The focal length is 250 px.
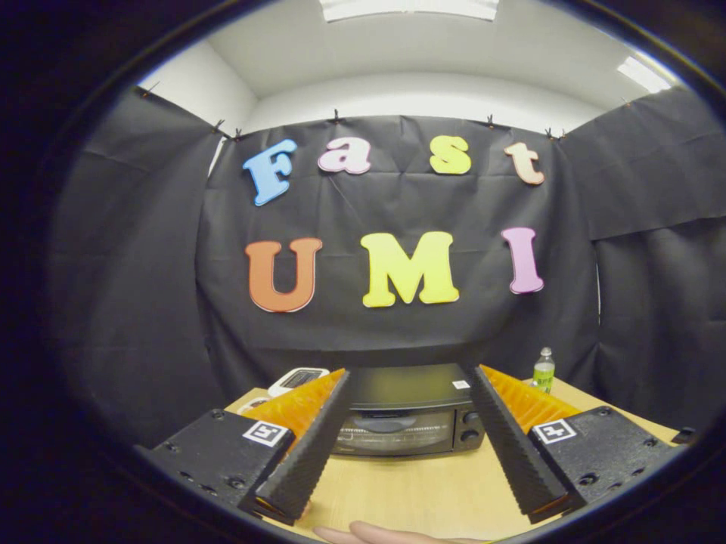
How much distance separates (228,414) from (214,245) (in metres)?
1.102

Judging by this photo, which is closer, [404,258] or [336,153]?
[404,258]

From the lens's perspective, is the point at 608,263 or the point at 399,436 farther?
the point at 608,263

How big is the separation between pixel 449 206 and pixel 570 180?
0.786m

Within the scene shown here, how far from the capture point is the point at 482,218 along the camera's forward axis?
37.76 inches

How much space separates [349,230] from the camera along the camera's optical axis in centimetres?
97.7

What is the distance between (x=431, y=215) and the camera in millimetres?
985

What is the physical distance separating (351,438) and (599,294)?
121.5 cm

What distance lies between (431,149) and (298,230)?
0.793m

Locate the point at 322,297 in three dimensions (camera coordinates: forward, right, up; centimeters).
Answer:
(89.8, -15.0, -10.4)

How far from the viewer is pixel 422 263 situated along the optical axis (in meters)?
0.920

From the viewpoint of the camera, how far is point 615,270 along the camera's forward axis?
2.164 ft

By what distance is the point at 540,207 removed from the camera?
2.982ft

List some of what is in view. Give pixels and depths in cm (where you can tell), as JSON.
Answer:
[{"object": "wooden table", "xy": [413, 491]}, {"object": "black toaster oven", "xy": [406, 412], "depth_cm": 35.5}, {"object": "small bottle", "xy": [544, 370], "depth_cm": 46.8}]

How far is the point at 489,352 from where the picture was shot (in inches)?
31.51

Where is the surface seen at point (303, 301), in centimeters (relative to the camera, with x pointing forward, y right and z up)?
(89.4, -22.2, -12.3)

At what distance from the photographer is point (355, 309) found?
0.880 metres

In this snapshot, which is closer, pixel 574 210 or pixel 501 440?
pixel 501 440
